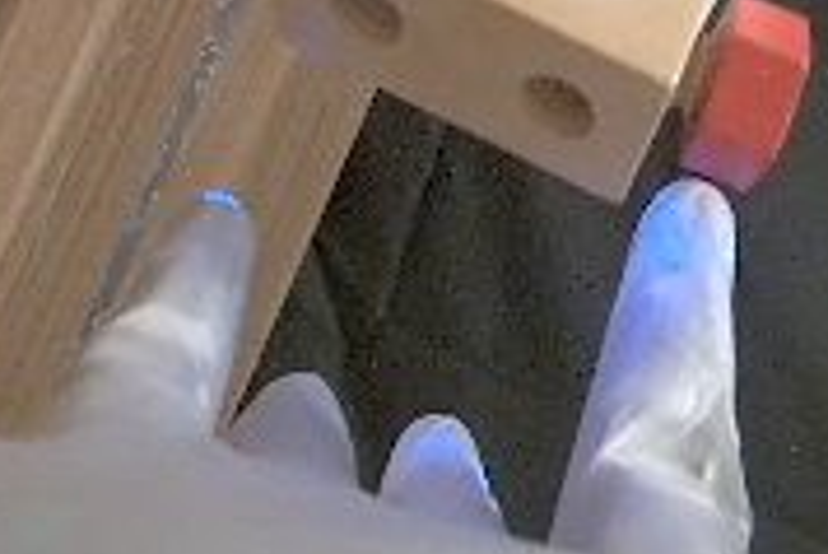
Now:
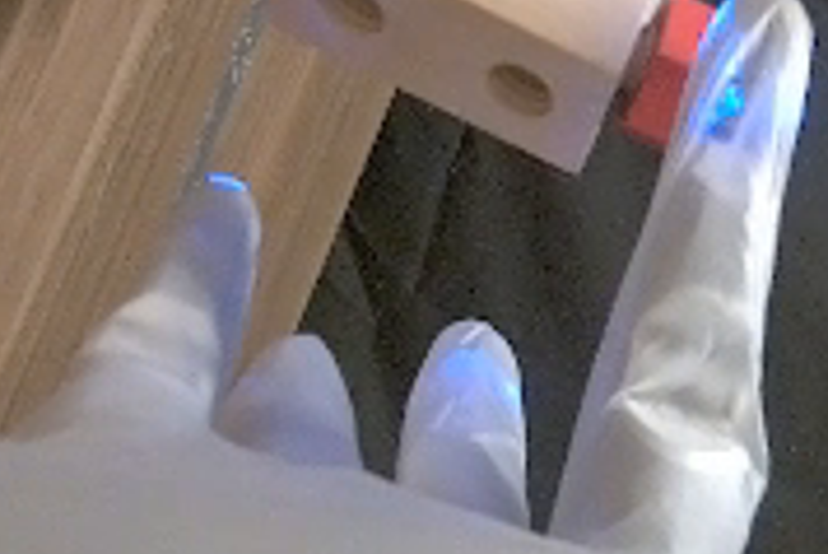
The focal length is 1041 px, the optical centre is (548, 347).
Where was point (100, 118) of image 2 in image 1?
[51, 121]
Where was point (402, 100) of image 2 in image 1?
[374, 118]
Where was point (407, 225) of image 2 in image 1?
[377, 246]
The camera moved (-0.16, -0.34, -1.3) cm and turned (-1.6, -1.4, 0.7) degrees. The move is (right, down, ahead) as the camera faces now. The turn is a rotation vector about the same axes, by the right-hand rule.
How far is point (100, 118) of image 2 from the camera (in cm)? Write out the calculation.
Same point in image 1: (51, 121)
Lens distortion: small, but non-square pixels can throw off triangulation
Depth by eye: about 34.0 cm
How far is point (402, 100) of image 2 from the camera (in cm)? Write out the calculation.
Same point in image 1: (374, 118)
Lens distortion: small, but non-square pixels can throw off triangulation
Depth by eye: about 67.9 cm
